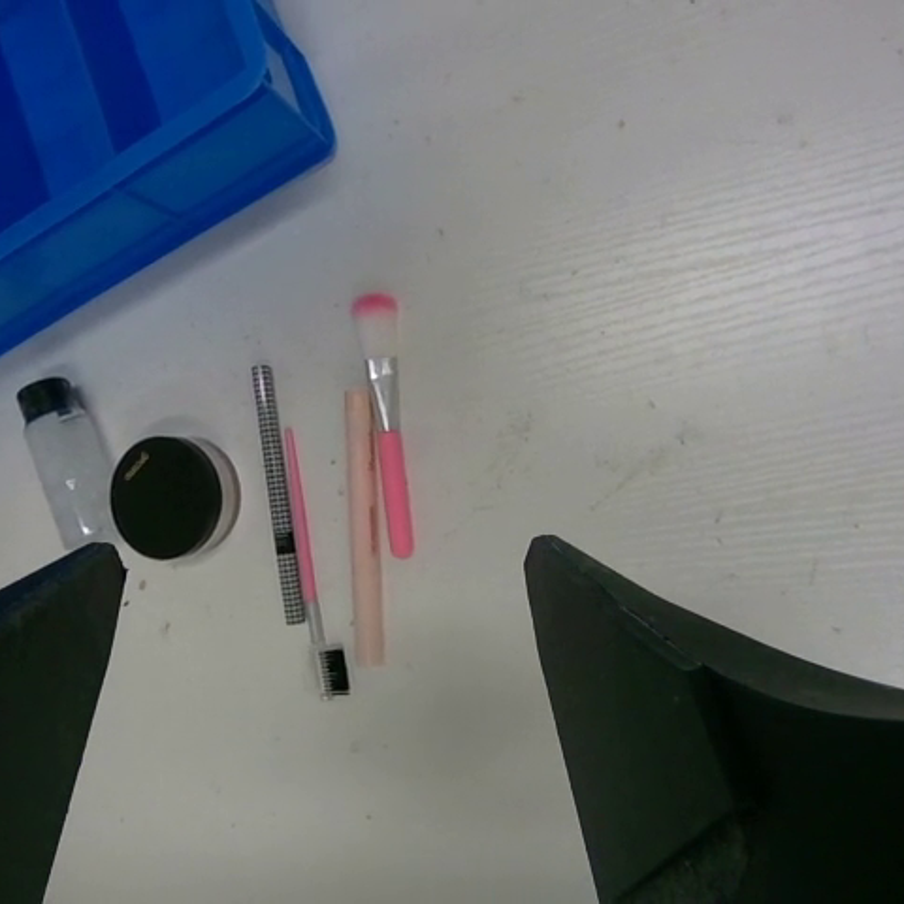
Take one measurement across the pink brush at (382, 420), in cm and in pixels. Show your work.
Real size ≈ 12.2 cm
Edges: (373, 294), (392, 553)
Apparent size = √((392 - 373)² + (553 - 294)²) = 260 px
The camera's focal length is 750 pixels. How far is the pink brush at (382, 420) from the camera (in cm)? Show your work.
Distance = focal length × real size / apparent size = 750 × 12.2 / 260 = 35.2 cm
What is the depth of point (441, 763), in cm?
34.4
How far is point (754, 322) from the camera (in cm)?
29.5
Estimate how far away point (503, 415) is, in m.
0.333
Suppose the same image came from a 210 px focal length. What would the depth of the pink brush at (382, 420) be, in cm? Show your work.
Distance = focal length × real size / apparent size = 210 × 12.2 / 260 = 9.9 cm
